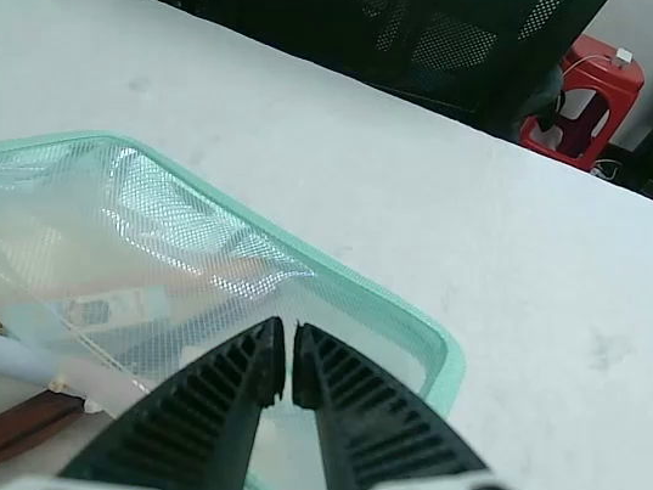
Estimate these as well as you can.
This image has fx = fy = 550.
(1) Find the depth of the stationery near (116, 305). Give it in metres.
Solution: Somewhere near 0.233m.
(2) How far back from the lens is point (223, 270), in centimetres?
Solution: 26.5cm, roughly.
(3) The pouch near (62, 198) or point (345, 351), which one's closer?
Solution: Point (345, 351), by the look of it.
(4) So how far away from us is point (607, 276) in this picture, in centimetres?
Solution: Looks like 36.1cm.
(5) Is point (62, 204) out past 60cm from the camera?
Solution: No
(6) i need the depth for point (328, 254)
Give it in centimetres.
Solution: The camera is 29.4cm from point (328, 254).
